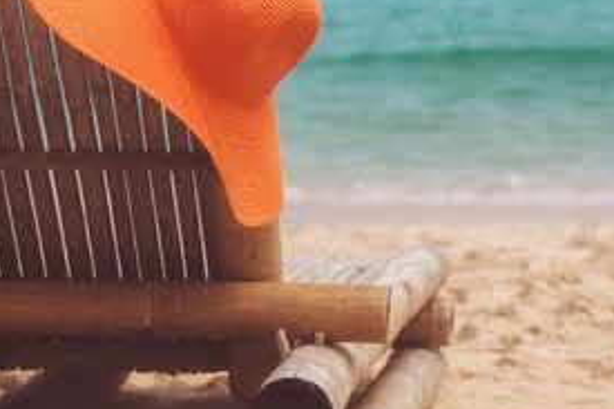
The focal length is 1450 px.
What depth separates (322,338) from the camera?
11.4ft

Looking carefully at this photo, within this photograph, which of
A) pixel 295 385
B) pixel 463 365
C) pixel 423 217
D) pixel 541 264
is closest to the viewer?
pixel 295 385

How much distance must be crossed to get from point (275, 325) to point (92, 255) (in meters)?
0.51

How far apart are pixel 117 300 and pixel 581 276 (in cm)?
272

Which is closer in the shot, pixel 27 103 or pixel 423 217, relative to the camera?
pixel 27 103

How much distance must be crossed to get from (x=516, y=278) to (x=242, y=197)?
268cm

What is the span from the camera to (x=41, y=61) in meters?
3.40

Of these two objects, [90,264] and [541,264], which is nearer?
[90,264]

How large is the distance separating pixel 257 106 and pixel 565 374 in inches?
72.9

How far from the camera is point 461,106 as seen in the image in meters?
9.80

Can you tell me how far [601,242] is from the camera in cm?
622

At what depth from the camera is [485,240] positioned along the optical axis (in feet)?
21.4

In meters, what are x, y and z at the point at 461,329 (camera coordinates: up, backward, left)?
(-0.45, -5.22, -0.56)

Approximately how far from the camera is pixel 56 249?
12.0 ft

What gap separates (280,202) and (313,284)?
0.26 m

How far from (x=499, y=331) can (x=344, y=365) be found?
1804 millimetres

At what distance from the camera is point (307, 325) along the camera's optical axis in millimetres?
3456

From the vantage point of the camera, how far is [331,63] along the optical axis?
1131cm

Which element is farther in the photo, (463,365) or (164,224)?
(463,365)

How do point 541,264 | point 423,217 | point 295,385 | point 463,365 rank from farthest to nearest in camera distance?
point 423,217 > point 541,264 > point 463,365 > point 295,385

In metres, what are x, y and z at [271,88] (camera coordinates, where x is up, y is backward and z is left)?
(0.27, -3.33, 0.08)

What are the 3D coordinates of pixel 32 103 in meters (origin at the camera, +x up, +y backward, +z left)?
(0.24, -3.48, 0.66)

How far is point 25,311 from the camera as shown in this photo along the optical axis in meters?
3.53
